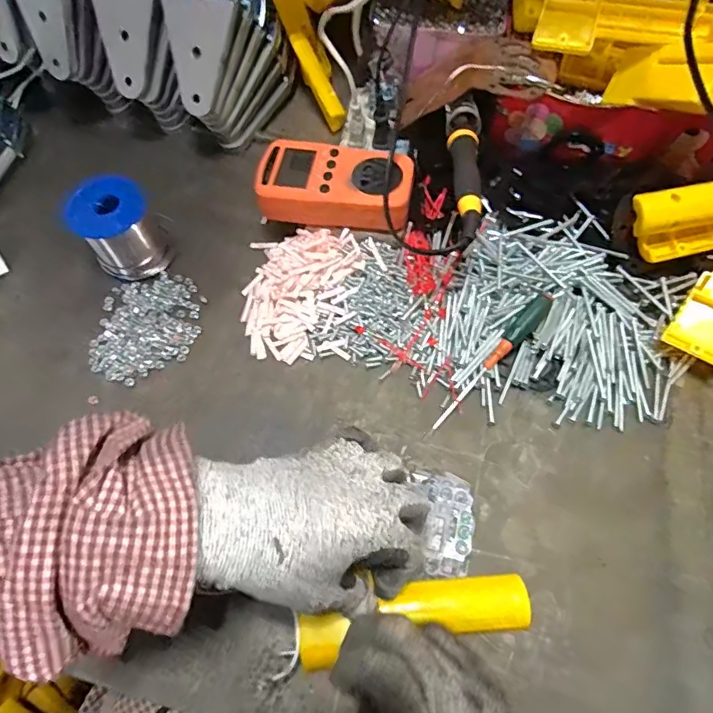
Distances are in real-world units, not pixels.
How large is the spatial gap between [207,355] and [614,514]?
0.33 meters

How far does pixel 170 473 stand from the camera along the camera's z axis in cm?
21.1

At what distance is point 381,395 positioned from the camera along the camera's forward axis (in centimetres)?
39.0

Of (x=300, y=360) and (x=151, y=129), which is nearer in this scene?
(x=300, y=360)

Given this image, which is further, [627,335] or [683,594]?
[627,335]

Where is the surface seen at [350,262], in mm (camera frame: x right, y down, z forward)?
(-5, -80, 415)

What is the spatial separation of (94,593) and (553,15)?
0.53m

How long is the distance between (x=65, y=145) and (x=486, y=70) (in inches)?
17.91

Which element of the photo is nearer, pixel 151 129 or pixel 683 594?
pixel 683 594

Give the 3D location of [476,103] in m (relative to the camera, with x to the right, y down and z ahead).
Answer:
(0.111, -0.233, 0.449)

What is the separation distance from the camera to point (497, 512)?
1.144 ft

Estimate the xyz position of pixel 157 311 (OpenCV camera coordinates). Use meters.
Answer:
(-0.172, -0.039, 0.422)

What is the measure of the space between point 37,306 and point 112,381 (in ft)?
0.37

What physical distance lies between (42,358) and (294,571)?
31.1 centimetres

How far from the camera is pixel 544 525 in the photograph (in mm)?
344

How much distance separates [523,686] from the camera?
0.980 feet

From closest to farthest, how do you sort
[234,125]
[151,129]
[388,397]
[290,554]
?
[290,554]
[388,397]
[234,125]
[151,129]

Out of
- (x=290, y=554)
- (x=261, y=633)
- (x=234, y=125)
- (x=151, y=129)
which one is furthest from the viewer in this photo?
(x=151, y=129)

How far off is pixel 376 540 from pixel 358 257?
0.24 meters

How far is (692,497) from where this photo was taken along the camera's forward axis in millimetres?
349

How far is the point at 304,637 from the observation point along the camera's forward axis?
0.30 meters

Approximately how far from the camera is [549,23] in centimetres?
42.4

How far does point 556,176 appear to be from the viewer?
0.45 meters
